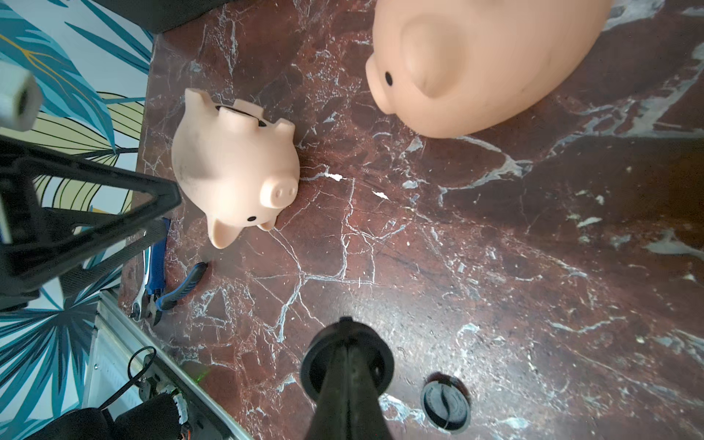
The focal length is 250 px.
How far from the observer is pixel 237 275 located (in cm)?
31.4

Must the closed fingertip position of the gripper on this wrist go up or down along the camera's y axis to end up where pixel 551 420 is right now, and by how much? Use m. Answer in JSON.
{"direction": "down", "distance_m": 0.078}

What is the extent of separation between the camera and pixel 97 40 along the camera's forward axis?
1.381 feet

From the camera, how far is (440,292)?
0.661 feet

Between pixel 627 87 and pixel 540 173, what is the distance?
6.4 cm

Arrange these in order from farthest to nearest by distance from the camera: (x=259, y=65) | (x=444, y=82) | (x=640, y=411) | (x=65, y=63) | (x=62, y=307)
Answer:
(x=62, y=307)
(x=65, y=63)
(x=259, y=65)
(x=640, y=411)
(x=444, y=82)

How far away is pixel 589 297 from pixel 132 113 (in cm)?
69.6

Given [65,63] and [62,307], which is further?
[62,307]

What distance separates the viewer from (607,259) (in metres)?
0.156

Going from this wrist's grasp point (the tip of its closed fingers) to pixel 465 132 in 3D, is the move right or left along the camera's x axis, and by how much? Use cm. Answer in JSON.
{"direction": "right", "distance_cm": 7.3}

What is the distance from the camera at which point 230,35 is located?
331 mm

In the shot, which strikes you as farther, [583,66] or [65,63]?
[65,63]

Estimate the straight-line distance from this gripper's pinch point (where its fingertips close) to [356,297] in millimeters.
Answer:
143

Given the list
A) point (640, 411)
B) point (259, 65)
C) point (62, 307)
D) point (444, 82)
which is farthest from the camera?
point (62, 307)

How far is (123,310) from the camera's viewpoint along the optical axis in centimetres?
45.5

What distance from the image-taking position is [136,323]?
1.421ft

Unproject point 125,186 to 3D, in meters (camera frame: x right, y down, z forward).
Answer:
(-0.129, -0.017, 0.145)

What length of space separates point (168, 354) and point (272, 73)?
1.358 ft

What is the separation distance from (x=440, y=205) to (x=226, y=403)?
34.7 centimetres

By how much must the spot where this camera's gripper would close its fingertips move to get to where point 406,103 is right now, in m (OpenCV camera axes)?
(0.034, -0.111, 0.047)

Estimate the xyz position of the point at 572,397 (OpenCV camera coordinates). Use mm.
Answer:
(149, 111, 162)

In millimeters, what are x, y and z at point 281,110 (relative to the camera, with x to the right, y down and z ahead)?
(-74, -113, 285)

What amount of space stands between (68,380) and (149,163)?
45.8 centimetres

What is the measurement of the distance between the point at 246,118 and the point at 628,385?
0.303 meters

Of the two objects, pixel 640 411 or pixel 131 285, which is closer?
pixel 640 411

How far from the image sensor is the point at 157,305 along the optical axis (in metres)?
0.361

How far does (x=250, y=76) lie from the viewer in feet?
1.021
